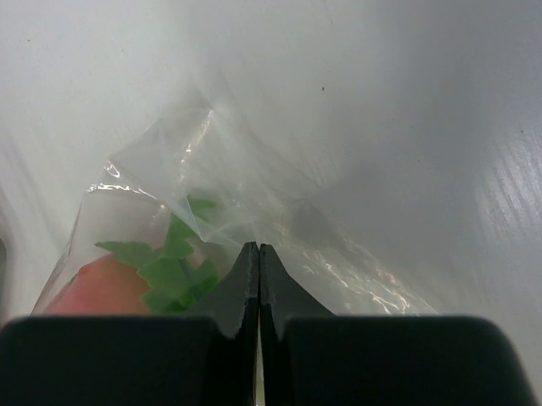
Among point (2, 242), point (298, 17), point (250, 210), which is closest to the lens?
point (298, 17)

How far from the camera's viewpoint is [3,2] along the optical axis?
204 mm

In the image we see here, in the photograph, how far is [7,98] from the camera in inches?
8.92

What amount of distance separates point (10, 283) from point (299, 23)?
29.9 centimetres

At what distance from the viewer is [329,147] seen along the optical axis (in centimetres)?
14.4

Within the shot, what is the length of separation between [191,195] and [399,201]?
0.095 meters

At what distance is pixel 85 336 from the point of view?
33mm

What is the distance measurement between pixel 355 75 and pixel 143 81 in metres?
0.102

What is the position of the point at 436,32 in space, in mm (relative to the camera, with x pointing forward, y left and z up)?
(118, -53, 55)

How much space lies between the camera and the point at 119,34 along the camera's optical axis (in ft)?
0.572

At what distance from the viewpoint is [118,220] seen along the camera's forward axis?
0.684ft

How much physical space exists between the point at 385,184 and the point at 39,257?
0.247m

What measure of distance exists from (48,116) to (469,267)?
23.1 cm

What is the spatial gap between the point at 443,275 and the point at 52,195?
0.229 metres

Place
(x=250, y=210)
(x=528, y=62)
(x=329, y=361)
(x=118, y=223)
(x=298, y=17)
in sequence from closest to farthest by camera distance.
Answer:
(x=329, y=361)
(x=528, y=62)
(x=298, y=17)
(x=250, y=210)
(x=118, y=223)

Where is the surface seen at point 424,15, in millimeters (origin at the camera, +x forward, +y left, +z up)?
(118, -49, 60)

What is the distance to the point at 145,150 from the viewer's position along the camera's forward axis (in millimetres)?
185

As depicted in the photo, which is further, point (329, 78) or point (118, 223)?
point (118, 223)

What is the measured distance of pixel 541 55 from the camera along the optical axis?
108 millimetres

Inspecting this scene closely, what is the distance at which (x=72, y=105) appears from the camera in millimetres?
202

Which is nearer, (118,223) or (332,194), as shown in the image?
(332,194)

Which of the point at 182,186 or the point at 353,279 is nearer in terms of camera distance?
the point at 353,279

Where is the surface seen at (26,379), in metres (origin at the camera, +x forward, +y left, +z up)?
(0.030, 0.021, -0.015)
